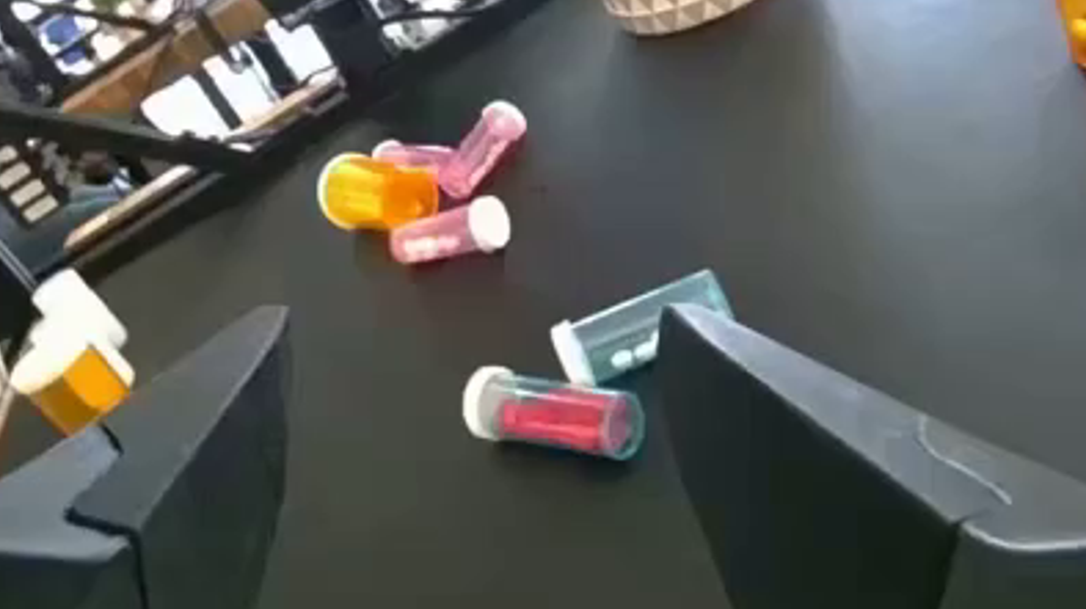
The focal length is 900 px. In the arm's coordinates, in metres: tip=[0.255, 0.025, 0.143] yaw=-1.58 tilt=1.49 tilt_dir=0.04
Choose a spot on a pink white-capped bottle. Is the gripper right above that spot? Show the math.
Pink white-capped bottle: at (500, 128)
Spot straight below the gripper: below the image
Gap right in the image ≈ -0.027 m
Gap up in the image ≈ 0.418 m
Image right, in the arm's axes = (cos(yaw), sin(yaw)) = (cos(-1.58), sin(-1.58)) = (-0.009, -1.000)
Image up, in the arm's axes = (-sin(yaw), cos(yaw)) = (1.000, -0.009)
Move = gap right × image right + gap up × image up = -0.027 × (-0.009, -1.000) + 0.418 × (1.000, -0.009) = (0.418, 0.023) m
Goal = tip + move = (0.255, 0.025) + (0.418, 0.023) = (0.673, 0.048) m
Length of the move = √(0.418² + 0.023²) = 0.419 m
Lined up (within 0.02 m)? 0.419 ≥ 0.02, so no
